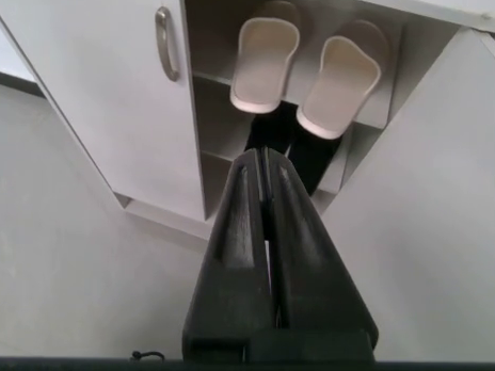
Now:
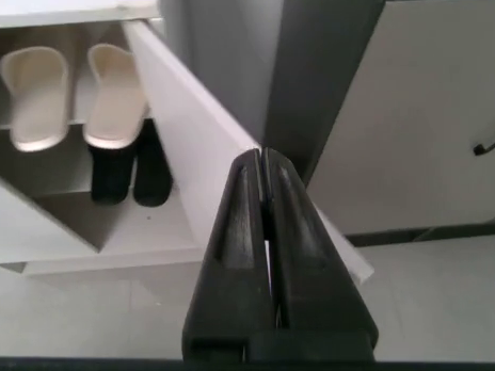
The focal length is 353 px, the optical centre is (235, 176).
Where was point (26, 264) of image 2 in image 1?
[131, 201]
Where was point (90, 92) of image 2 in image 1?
[306, 77]
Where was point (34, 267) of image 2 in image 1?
[136, 206]
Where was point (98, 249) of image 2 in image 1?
[206, 217]
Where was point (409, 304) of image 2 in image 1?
out of view
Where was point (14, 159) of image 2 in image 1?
hidden
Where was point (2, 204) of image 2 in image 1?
[177, 145]
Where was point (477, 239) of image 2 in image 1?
out of view
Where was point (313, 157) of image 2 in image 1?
out of view
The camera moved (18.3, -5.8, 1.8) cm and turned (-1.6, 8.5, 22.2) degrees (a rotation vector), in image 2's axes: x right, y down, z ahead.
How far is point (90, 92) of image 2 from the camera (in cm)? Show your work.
Match in image 1: (306, 77)
Lens distortion: small
Corrected for the turn = (306, 77) rotated by (1.6, -8.5, -22.2) degrees = (210, 58)
Shift in x = 210 - 90 = 120 px
Pixels from centre = 210 - 235 = -25 px
Depth = (focal length * move right - pixels from centre * move ahead) / shift = (353 * 18.3 - (-25) * 1.8) / 120 = (6459.9 - (-45)) / 120 = 6504.9 / 120 = 54.2 cm
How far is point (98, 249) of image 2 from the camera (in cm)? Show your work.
Match in image 1: (206, 217)
Lens distortion: small
Corrected for the turn = (206, 217) rotated by (1.6, -8.5, -22.2) degrees = (170, 226)
Shift in x = 170 - 98 = 72 px
Pixels from centre = 170 - 235 = -65 px
Depth = (focal length * move right - pixels from centre * move ahead) / shift = (353 * 18.3 - (-65) * 1.8) / 72 = (6459.9 - (-117)) / 72 = 6576.9 / 72 = 91.3 cm
